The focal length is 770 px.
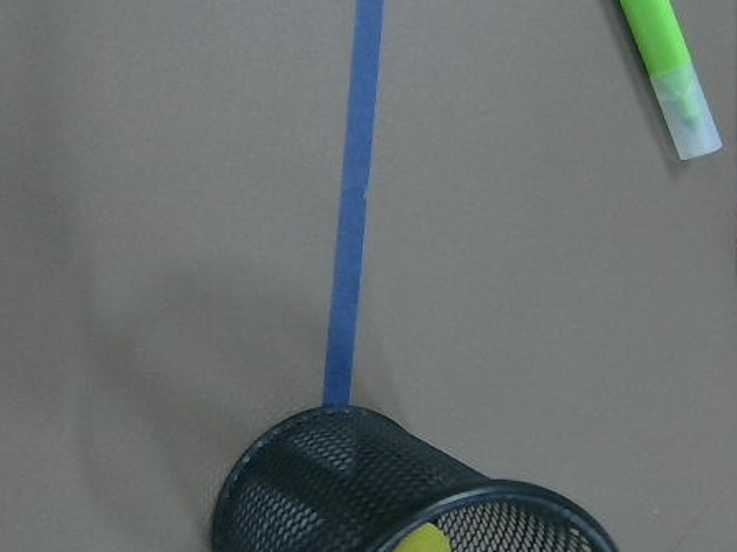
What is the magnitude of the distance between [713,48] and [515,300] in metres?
0.135

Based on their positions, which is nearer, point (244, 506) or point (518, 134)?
point (244, 506)

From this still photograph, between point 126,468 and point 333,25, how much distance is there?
6.25 inches

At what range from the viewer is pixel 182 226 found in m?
0.237

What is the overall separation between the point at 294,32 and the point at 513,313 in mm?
128

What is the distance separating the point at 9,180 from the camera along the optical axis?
0.710 ft

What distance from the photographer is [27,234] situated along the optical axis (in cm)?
21.9

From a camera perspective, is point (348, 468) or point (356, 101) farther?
point (356, 101)

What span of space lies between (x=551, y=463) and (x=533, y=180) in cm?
10.8

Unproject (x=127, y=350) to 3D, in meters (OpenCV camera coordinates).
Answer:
(-0.075, 0.023, 0.233)

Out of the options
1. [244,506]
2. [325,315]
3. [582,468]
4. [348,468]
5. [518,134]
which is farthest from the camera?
[582,468]

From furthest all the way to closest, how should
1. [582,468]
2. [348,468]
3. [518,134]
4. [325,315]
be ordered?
[582,468] → [518,134] → [325,315] → [348,468]

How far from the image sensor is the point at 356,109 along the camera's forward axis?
25.9 cm

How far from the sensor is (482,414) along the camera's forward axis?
0.937ft

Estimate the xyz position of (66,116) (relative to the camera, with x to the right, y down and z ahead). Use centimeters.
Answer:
(-9.0, -4.8, 22.2)

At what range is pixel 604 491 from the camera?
310 mm

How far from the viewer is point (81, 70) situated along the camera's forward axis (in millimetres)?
223

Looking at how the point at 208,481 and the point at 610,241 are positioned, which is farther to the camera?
the point at 610,241

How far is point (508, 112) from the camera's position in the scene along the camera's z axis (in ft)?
0.927

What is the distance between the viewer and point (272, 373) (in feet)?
0.828

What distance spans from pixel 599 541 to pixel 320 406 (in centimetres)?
10.2

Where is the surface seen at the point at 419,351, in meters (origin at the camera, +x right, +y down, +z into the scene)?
(0.018, 0.027, 0.274)

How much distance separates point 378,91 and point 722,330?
0.180 metres
